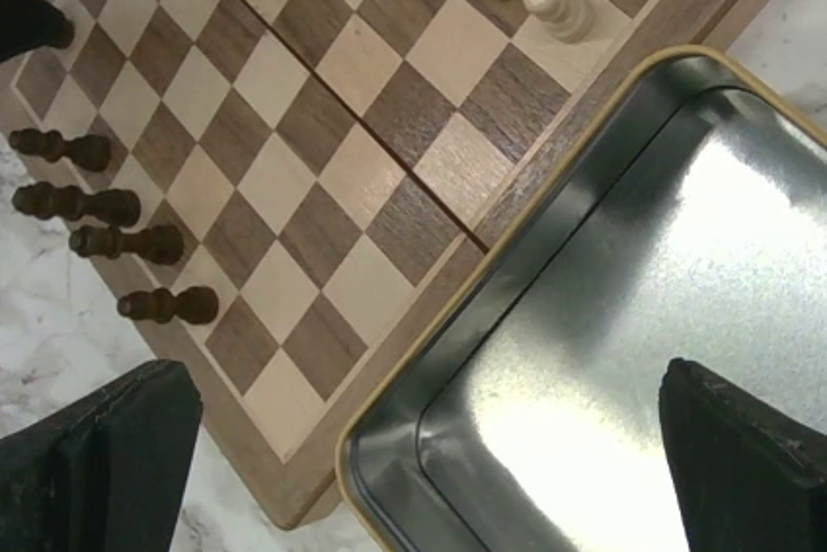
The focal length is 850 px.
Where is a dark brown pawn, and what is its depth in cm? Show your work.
Pixel: (158, 305)
Edges: (119, 306), (217, 306)
Size in pixels = 217 - 119 = 98 px
True size ≈ 4.1 cm
Distance from the camera = focal length × true size / size in pixels = 850 × 4.1 / 98 = 35.6 cm
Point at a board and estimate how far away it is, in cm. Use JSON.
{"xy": [342, 110], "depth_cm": 32.1}
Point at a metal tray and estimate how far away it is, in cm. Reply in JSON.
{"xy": [714, 246], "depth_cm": 27.4}
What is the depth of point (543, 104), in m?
0.281
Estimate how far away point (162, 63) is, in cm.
37.1
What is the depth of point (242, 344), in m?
0.346
